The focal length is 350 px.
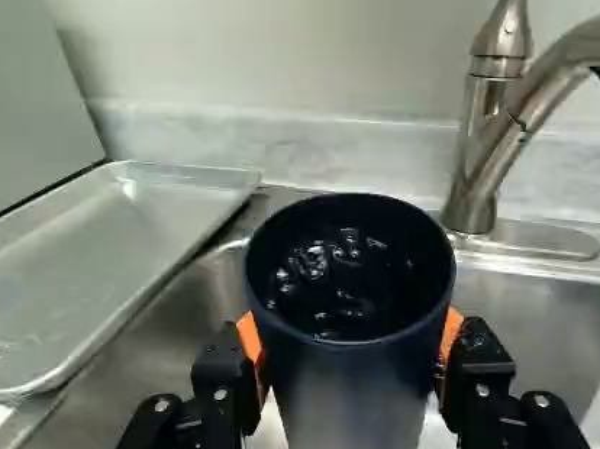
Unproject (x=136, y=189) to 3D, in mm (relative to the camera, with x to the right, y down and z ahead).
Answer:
(-228, -49, 531)

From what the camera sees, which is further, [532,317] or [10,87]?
[10,87]

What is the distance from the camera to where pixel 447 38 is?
362mm

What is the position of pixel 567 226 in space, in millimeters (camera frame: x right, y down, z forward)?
(293, 2, 346)

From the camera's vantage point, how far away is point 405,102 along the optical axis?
16.13 inches

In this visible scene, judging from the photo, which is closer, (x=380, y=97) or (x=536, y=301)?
(x=536, y=301)

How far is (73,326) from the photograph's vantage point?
29.6 centimetres

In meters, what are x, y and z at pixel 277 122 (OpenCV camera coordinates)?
(-0.027, -0.128, 0.454)

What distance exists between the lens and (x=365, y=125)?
1.369ft

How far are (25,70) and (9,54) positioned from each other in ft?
0.062

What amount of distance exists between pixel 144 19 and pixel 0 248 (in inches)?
12.23

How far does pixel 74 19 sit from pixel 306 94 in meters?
0.323

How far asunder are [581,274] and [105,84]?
25.13 inches

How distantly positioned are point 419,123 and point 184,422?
37.8 cm

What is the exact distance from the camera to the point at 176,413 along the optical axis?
0.124 meters

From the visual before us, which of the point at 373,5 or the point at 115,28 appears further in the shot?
the point at 115,28

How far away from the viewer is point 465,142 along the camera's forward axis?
0.294 meters

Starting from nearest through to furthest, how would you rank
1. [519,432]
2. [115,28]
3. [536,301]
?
[519,432], [536,301], [115,28]

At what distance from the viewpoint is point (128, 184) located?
0.531 meters

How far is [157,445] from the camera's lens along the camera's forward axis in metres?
0.111

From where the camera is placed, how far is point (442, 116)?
1.306 ft

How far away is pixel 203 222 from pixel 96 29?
30.6 cm

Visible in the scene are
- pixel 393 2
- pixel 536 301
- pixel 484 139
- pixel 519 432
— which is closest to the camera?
pixel 519 432
